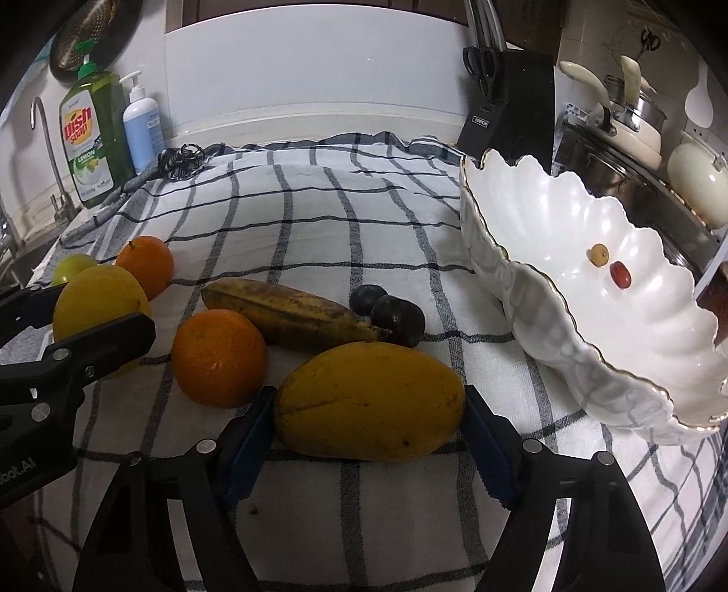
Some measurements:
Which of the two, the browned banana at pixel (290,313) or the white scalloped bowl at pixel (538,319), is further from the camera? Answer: That's the browned banana.
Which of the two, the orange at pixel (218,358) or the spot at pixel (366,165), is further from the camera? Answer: That's the spot at pixel (366,165).
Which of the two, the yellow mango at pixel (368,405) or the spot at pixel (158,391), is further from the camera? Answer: That's the spot at pixel (158,391).
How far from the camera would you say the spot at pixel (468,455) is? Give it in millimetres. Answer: Maybe 111 millimetres.
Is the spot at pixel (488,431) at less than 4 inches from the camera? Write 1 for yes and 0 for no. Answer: 1
